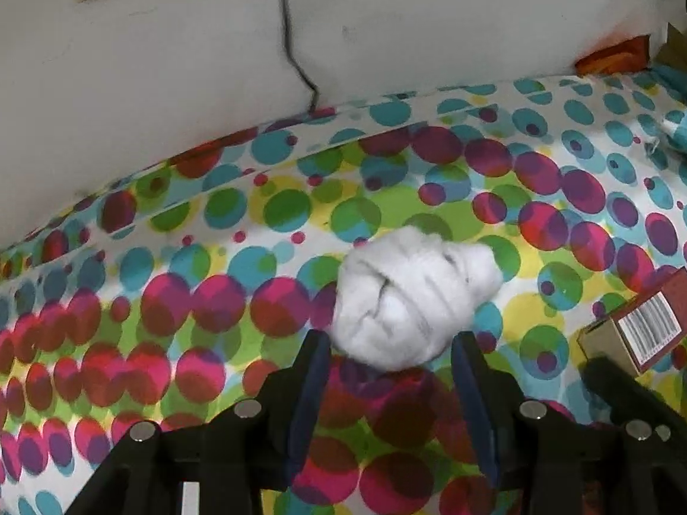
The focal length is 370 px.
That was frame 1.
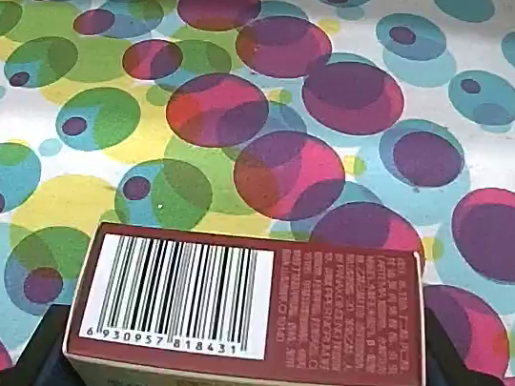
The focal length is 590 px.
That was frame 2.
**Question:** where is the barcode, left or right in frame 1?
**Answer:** right

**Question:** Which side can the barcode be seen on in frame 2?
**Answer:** left

